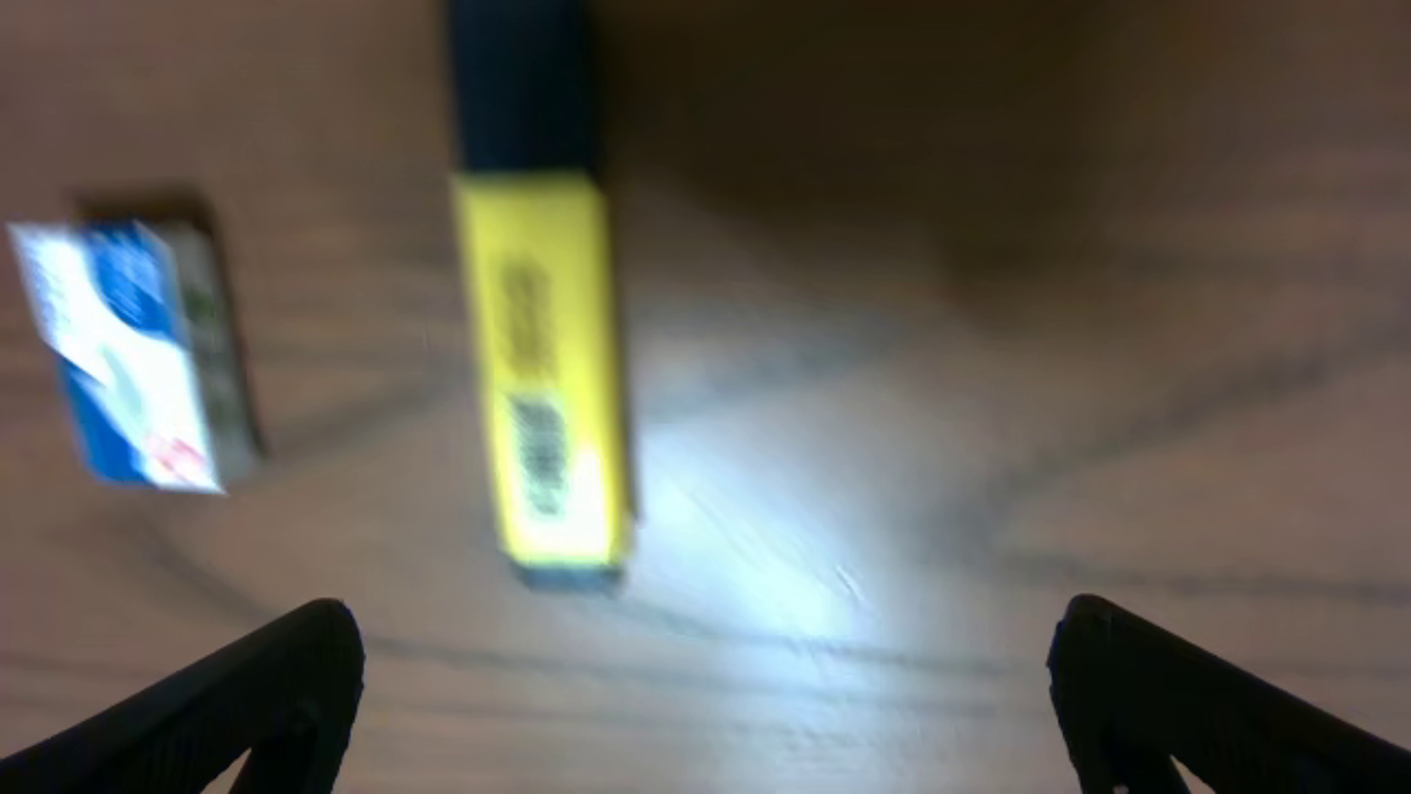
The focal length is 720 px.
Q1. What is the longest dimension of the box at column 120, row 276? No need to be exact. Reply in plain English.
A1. Estimated 5 cm.

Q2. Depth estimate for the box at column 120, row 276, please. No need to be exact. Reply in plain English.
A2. I'd say 14 cm.

